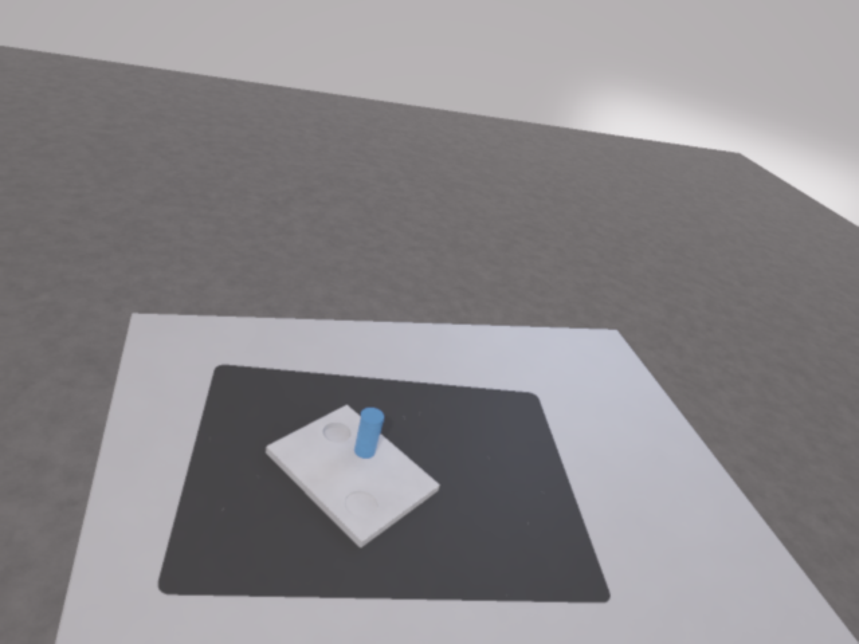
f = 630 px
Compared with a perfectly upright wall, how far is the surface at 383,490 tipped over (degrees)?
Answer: 90°.
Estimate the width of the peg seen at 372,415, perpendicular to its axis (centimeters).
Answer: 2.5 cm.
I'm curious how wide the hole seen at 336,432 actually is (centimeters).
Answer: 3.3 cm.
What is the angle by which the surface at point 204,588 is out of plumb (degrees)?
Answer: 90°.
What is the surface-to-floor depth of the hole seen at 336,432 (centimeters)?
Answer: 0.9 cm.
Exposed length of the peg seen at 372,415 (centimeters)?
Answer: 5.5 cm.
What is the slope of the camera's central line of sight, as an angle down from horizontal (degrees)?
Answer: 33°.
